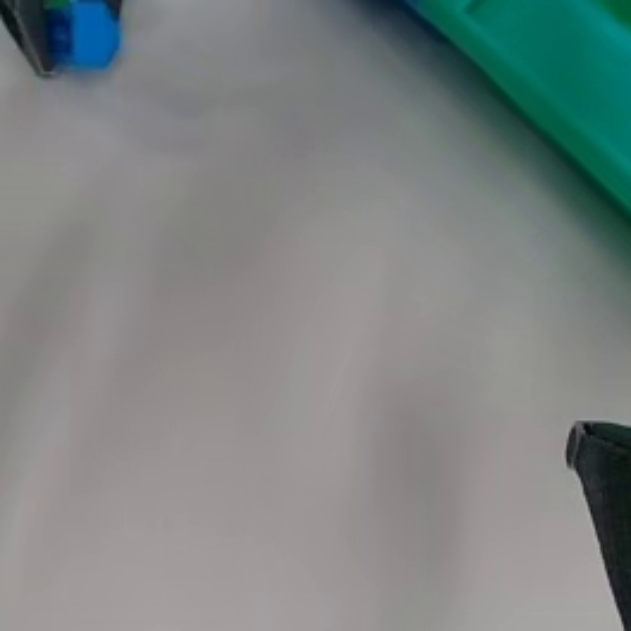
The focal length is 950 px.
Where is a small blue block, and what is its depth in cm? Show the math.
Pixel: (82, 32)
Edge pixels: (48, 33), (120, 33)
Size in the image = 120 - 48 = 72 px
Actual size ≈ 1.9 cm
Distance = focal length · actual size / size in the image = 950 · 1.9 / 72 = 25.1 cm
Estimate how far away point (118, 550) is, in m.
0.185
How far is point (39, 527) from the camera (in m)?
0.188
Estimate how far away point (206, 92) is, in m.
0.273
